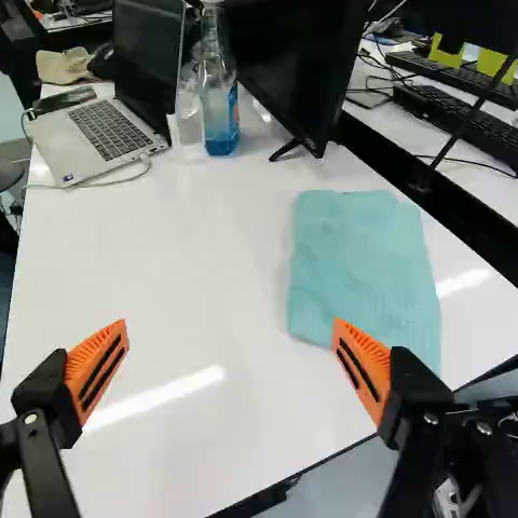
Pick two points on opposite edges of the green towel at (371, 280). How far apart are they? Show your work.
True span: about 17.0 cm
Endpoints: (288, 278), (434, 282)
Span in pixels = sqrt((434 - 288)^2 + (282 - 278)^2) = 146 px
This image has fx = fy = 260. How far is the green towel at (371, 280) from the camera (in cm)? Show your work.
Depth = focal length * true span / span in pixels = 260 * 17.0 / 146 = 30.3 cm
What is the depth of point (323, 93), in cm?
37.9
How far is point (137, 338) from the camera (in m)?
0.296
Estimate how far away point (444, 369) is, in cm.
26.0
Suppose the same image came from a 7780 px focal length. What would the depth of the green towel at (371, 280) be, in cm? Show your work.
Depth = focal length * true span / span in pixels = 7780 * 17.0 / 146 = 905.9 cm
